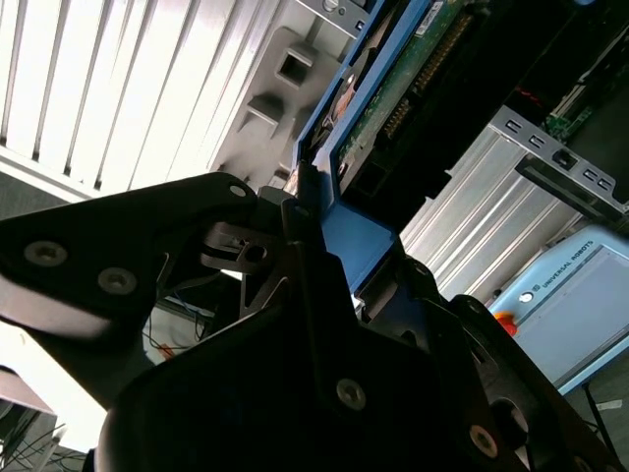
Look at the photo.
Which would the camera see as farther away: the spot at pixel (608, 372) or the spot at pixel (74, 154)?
the spot at pixel (608, 372)
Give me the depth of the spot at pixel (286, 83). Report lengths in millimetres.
387 mm
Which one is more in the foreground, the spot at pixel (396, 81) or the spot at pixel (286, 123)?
the spot at pixel (396, 81)
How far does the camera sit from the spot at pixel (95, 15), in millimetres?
401 mm
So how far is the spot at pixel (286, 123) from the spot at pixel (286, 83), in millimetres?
60 mm
